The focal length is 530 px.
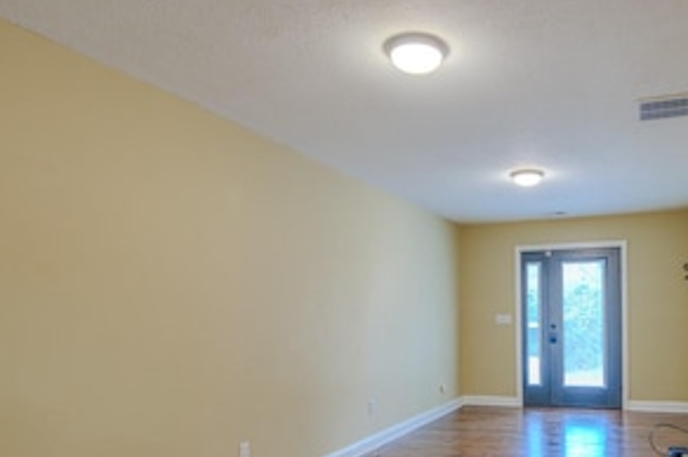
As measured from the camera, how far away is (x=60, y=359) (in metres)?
2.70

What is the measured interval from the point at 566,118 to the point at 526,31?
1.09m

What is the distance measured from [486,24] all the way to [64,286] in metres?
2.20

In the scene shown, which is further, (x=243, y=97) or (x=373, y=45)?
(x=243, y=97)

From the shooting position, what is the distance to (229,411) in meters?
3.40

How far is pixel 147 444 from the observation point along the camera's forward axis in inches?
116

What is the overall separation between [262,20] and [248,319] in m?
1.84

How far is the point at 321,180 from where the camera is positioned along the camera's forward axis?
4.49 metres

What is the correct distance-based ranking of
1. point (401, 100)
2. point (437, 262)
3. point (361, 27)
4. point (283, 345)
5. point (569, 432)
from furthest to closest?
point (437, 262) → point (569, 432) → point (283, 345) → point (401, 100) → point (361, 27)

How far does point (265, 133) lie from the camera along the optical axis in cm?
391

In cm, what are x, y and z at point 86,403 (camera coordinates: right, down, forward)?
(-113, 85, 274)

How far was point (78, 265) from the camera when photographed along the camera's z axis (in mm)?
2836

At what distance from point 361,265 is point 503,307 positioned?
2604 mm

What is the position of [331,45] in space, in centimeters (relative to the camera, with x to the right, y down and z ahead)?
(1, -80, 268)

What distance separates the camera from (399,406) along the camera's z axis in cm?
525

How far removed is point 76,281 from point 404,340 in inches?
131

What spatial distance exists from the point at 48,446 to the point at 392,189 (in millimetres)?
3513

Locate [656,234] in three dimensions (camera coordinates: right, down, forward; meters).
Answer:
(3.78, 0.04, 5.73)

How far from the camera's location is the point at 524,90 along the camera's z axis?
2920 mm

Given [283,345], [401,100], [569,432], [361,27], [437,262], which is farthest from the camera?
[437,262]

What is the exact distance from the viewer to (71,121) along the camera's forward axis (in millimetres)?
2944

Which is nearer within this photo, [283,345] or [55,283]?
[55,283]

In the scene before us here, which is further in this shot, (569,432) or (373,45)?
(569,432)
